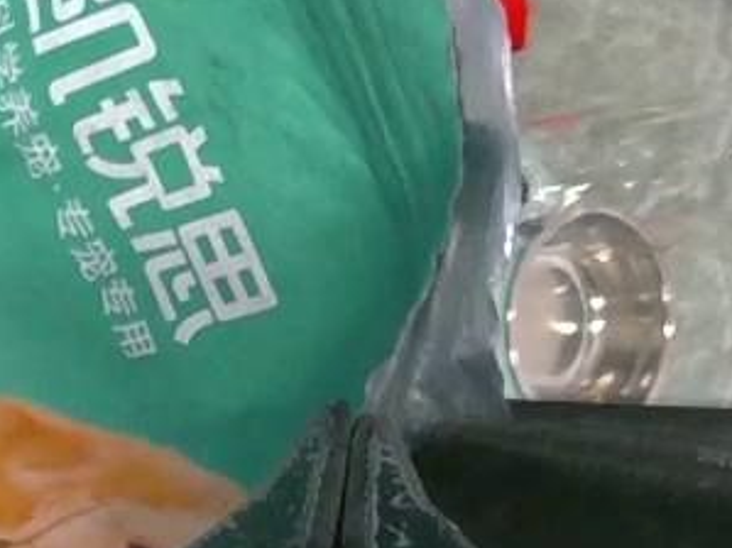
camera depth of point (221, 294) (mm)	170
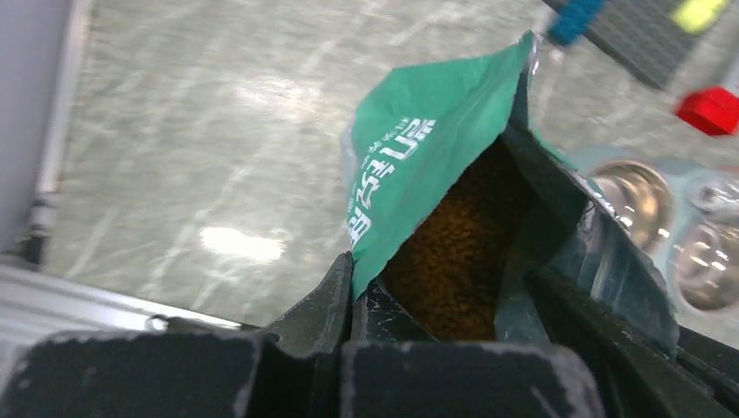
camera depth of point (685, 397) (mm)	84
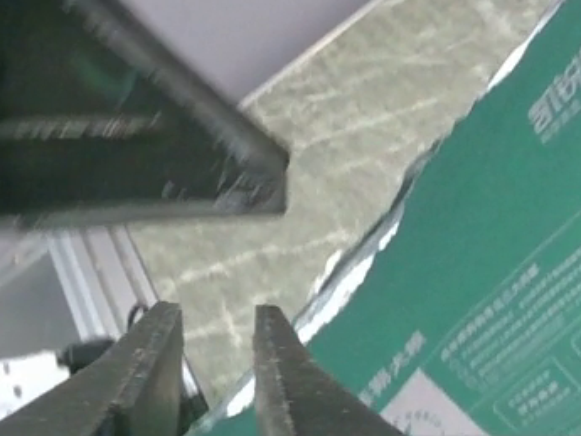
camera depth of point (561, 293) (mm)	277
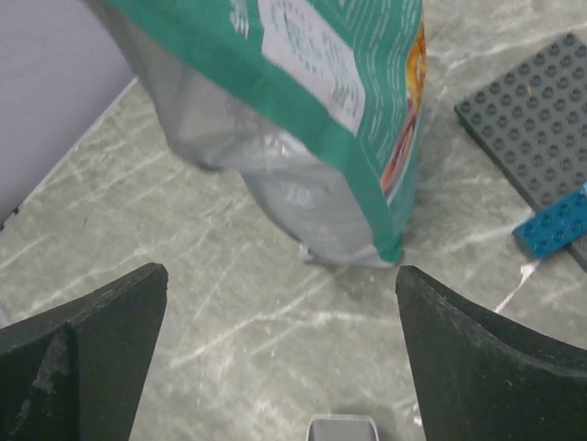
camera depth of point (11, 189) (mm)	592
